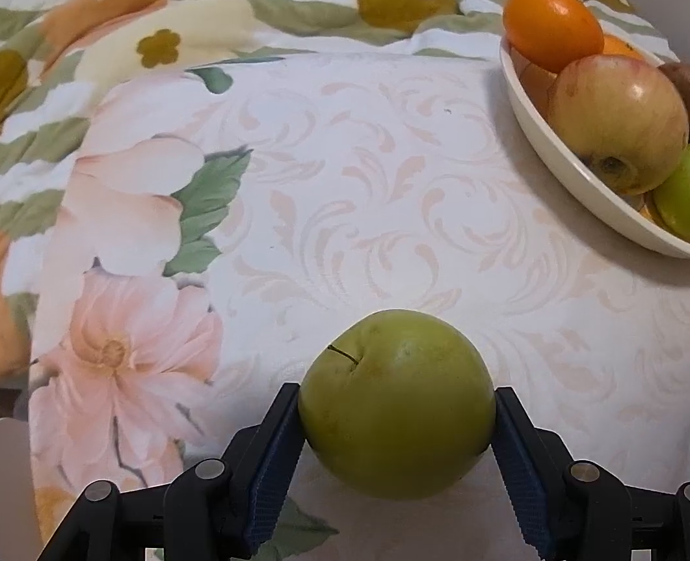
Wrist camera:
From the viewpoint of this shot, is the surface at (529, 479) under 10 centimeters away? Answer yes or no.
yes
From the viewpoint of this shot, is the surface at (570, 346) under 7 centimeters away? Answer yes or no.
no
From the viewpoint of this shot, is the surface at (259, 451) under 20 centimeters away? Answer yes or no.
yes
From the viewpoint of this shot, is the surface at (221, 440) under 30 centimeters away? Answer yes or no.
yes
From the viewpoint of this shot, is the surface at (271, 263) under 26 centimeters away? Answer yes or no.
yes
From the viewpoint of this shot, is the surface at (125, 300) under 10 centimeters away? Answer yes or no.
no
